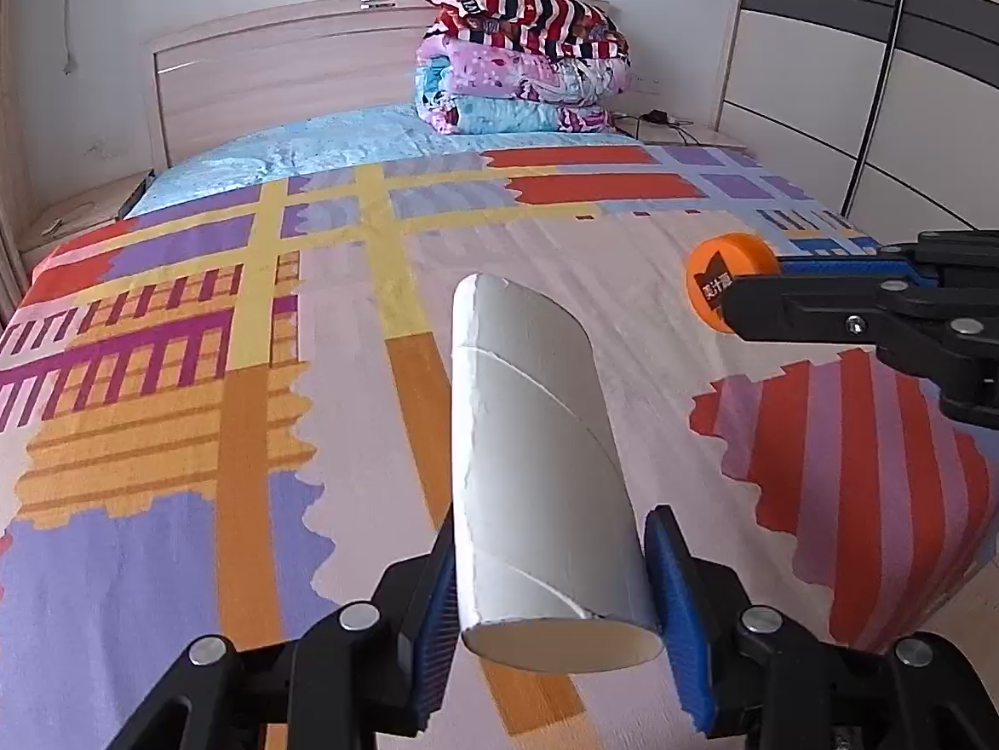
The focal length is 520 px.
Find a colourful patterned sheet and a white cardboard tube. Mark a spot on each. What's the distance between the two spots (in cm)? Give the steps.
Colourful patterned sheet: at (223, 405), depth ≈ 21.4 cm
White cardboard tube: at (538, 439), depth ≈ 10.3 cm
Difference across the image ≈ 15.8 cm
Depth difference = 21.4 - 10.3 = 11.1 cm
Distance = √(difference across the image² + depth difference²) = √(15.8² + 11.1²) = 19.3 cm
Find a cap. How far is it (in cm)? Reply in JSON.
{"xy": [726, 277], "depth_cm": 14.1}
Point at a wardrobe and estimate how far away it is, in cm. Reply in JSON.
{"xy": [887, 21], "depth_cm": 124.4}
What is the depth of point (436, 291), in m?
0.295
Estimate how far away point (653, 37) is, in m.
1.837
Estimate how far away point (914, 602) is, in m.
0.194
